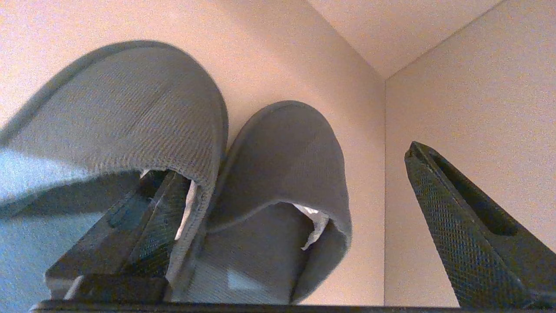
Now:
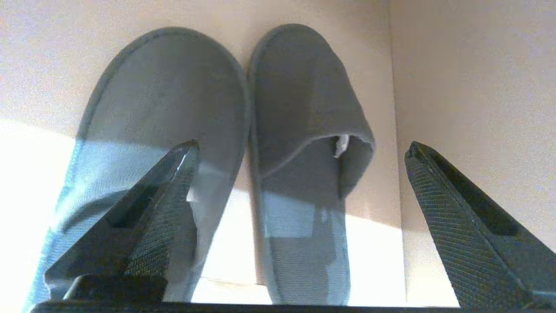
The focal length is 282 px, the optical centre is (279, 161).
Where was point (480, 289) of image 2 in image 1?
on the gripper
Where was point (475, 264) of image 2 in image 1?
on the gripper
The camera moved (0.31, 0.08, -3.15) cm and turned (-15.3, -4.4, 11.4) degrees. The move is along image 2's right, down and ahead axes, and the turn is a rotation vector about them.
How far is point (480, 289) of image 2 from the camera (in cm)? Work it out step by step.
In image 1: it moves with the camera, so can't triangulate
Depth ~ 7.7 cm
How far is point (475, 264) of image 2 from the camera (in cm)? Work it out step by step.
In image 1: it moves with the camera, so can't triangulate
Depth ~ 7.8 cm
